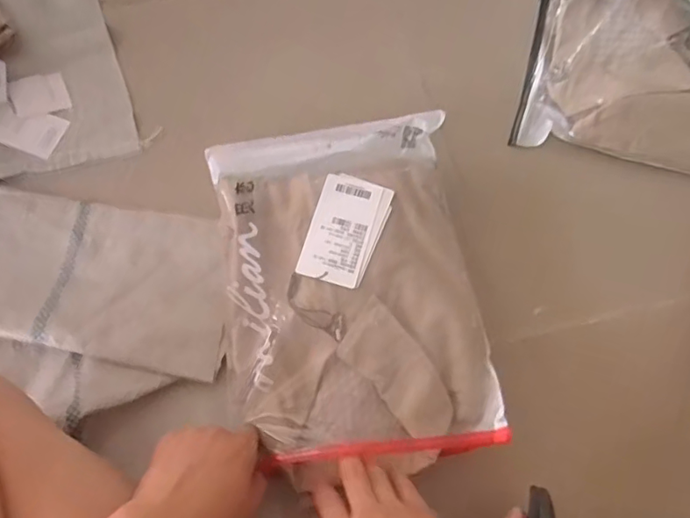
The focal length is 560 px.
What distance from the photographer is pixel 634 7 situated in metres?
0.700

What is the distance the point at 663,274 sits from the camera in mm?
653

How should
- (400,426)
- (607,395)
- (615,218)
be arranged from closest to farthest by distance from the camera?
(400,426), (607,395), (615,218)

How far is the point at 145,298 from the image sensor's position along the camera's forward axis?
618 mm

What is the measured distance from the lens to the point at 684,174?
0.709 metres

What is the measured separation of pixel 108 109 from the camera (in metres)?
0.723

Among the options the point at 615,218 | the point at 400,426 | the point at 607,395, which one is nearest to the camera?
the point at 400,426

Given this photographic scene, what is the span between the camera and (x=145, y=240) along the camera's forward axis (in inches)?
25.81

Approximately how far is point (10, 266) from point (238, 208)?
274 mm

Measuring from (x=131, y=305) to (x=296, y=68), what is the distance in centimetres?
55.2

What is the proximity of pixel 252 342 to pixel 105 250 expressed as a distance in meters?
0.223

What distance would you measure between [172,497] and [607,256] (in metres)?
0.534

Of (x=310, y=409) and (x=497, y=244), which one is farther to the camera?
(x=497, y=244)

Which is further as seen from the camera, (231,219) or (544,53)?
(544,53)

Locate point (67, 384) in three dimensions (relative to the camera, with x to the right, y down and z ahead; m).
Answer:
(-0.291, 0.131, 0.571)

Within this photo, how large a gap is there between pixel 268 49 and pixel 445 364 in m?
0.634

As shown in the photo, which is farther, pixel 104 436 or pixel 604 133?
pixel 604 133

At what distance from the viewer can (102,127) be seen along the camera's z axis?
71.2 centimetres

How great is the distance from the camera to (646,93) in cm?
69.5

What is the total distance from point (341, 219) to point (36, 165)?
39.6cm

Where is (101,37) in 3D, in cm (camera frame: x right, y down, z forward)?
(-33.7, -30.6, 75.7)

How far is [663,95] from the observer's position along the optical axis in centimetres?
69.4

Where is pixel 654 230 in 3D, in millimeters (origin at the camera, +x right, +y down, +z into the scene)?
(361, -33, 679)
